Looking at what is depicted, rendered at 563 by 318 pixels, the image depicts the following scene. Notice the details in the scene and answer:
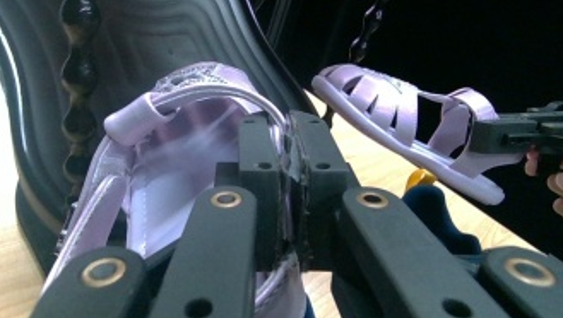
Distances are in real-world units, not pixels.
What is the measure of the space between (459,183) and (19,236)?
36.5cm

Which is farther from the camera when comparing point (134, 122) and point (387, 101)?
point (387, 101)

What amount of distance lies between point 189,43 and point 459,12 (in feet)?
3.703

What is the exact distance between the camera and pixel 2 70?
0.760ft

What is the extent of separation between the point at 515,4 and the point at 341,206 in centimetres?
128.8

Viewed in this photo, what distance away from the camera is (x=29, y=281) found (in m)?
0.279

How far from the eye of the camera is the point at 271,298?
0.298ft

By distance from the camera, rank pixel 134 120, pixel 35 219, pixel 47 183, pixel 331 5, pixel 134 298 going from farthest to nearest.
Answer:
pixel 331 5 → pixel 35 219 → pixel 47 183 → pixel 134 120 → pixel 134 298

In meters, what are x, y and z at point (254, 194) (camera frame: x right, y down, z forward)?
(-0.006, 0.008, 0.085)

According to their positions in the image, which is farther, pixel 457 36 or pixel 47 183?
pixel 457 36

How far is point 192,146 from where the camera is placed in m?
0.137

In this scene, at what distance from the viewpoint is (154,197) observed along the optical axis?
127 mm

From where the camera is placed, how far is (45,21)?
10.43 inches

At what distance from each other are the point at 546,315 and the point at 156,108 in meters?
0.108

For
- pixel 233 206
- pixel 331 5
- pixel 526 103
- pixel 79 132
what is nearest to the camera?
pixel 233 206

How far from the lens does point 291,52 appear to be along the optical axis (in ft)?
5.320

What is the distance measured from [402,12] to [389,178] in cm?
96.4

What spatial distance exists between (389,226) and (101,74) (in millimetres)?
275

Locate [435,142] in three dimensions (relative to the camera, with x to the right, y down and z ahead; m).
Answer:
(0.125, -0.014, 0.312)

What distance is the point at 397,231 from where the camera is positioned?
0.224 ft

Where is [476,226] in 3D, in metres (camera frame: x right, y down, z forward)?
(0.275, 0.095, 0.547)

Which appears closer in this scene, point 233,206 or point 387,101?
point 233,206

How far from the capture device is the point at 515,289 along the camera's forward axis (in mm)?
57
